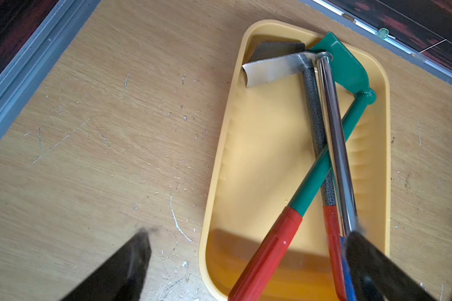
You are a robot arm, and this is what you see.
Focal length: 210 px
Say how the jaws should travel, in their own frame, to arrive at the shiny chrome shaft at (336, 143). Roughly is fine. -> 123 mm to the right, 55 mm down and 169 mm forward.
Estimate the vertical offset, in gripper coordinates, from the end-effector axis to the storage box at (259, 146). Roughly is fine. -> 94 mm down.
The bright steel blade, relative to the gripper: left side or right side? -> Right.
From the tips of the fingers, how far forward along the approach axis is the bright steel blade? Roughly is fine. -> 264 mm.
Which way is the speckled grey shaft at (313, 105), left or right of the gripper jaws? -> Right.
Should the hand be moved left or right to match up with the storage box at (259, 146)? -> Right.
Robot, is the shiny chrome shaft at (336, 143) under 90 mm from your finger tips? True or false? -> False.
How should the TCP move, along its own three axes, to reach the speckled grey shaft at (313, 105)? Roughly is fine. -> 111 mm to the right, 32 mm down and 238 mm forward.
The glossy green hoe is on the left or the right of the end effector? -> Right.
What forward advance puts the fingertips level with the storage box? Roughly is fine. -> 222 mm.
